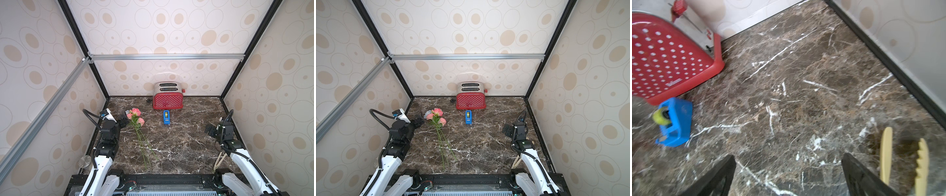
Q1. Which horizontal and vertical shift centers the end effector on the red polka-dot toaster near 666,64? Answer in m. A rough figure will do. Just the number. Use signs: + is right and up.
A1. [-0.31, +0.03]

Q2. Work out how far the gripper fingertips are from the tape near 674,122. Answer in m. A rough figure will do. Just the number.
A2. 0.35

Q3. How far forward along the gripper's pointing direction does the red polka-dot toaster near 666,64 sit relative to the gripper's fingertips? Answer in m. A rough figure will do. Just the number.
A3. 0.22

